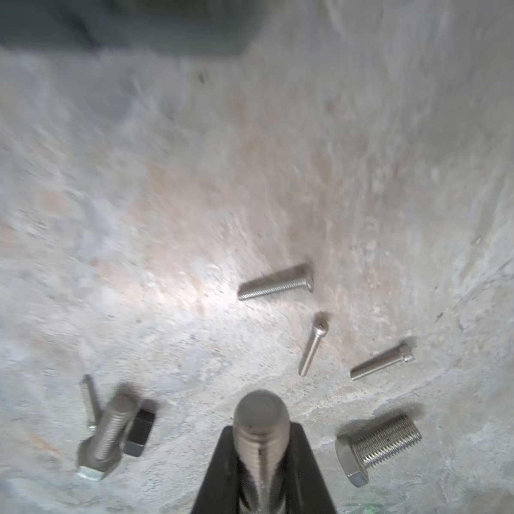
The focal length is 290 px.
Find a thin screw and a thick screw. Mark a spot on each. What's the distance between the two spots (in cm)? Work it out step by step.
Thin screw: at (399, 354), depth ≈ 15.5 cm
Thick screw: at (368, 448), depth ≈ 17.7 cm
Gap across the image ≈ 6.0 cm
Depth gap = 17.7 - 15.5 = 2.2 cm
Straight-line distance = sqrt(gap across the image^2 + depth gap^2) = sqrt(6.0^2 + 2.2^2) = 6.4 cm
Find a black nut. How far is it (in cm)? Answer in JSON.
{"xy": [145, 418], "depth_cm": 17.5}
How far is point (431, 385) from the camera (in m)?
0.17
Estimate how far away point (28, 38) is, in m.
0.10
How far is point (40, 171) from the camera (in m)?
0.12
